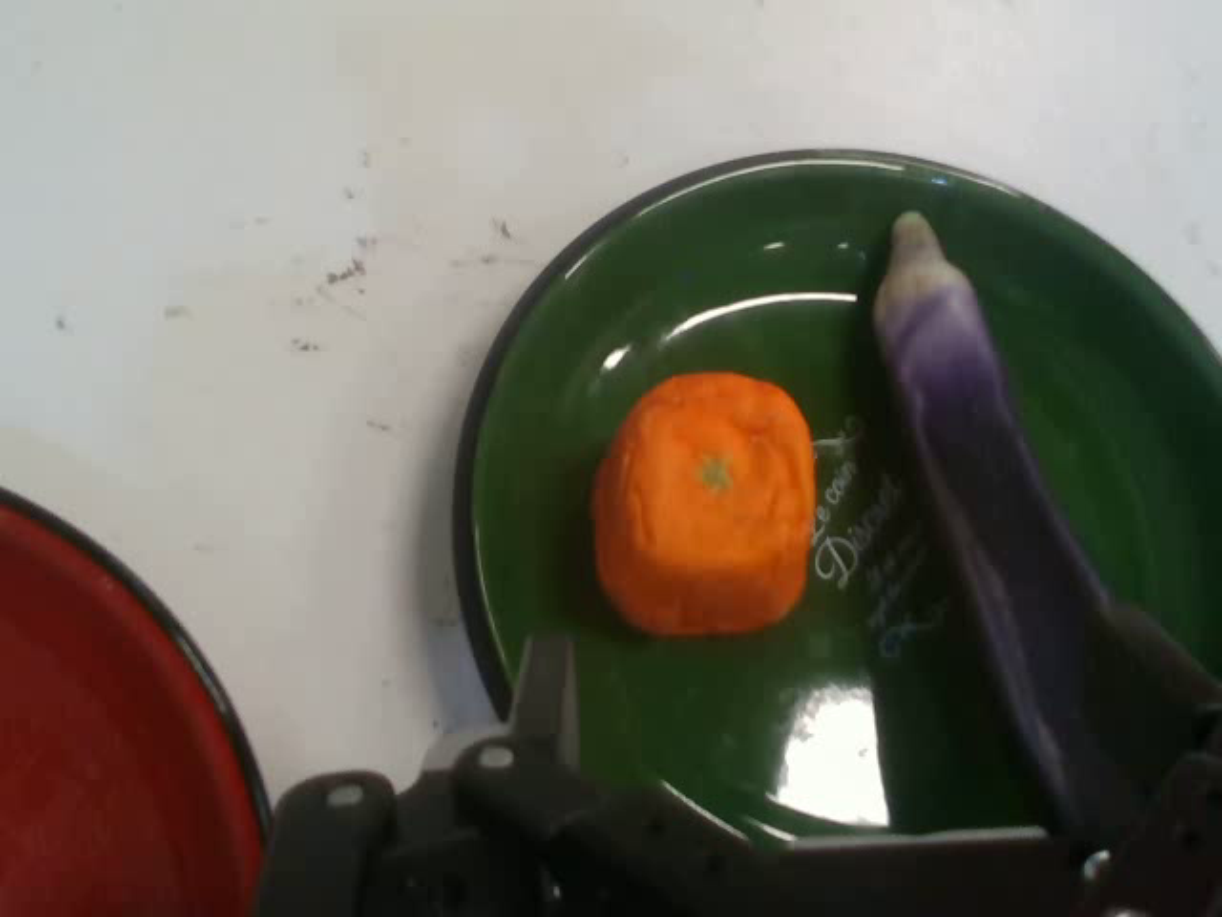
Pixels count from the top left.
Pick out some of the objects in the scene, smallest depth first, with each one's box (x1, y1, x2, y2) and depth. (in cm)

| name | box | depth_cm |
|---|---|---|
| red plate | [0, 491, 267, 917] | 26.7 |
| purple eggplant | [874, 212, 1218, 846] | 26.8 |
| orange clay tangerine | [592, 373, 815, 636] | 27.5 |
| green plate | [454, 153, 1222, 839] | 31.0 |

